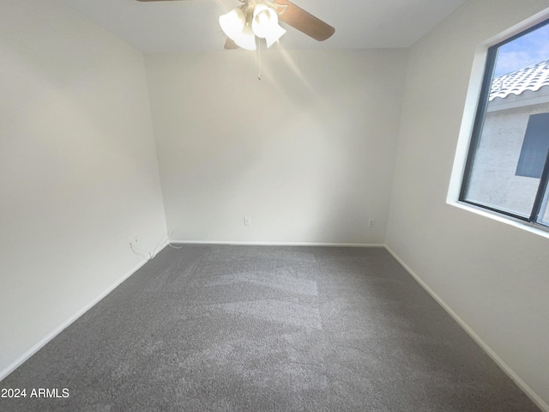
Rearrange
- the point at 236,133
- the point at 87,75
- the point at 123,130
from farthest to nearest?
1. the point at 236,133
2. the point at 123,130
3. the point at 87,75

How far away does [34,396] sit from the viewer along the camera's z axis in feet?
3.87

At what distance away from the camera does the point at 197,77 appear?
2518mm

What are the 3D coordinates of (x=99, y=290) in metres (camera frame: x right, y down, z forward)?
(-1.65, 0.79, 1.96)

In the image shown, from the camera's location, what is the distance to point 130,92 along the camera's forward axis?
2.29 metres

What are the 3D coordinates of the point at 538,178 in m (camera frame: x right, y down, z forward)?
(1.59, -0.16, 1.26)

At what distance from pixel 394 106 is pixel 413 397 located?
8.94ft

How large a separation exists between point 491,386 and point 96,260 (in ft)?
10.1

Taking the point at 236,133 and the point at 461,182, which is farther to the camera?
the point at 236,133

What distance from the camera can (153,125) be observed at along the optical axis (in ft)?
8.76

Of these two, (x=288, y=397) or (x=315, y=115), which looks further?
(x=315, y=115)

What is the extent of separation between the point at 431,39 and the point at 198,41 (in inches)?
91.8

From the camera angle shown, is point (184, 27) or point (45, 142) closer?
point (45, 142)

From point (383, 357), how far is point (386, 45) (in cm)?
298

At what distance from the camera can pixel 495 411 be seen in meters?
1.10

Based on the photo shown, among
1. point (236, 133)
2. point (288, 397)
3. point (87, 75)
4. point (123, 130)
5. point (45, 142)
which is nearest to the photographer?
point (288, 397)

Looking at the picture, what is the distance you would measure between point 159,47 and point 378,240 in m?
3.63

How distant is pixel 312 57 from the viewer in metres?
2.43

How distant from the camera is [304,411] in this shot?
1.10 meters

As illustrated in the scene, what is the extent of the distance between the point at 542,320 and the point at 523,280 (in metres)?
0.21

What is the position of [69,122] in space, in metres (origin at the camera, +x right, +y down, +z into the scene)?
(-1.63, -0.66, 1.65)

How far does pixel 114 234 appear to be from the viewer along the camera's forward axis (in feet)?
7.00

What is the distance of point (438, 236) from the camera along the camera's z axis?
1932mm
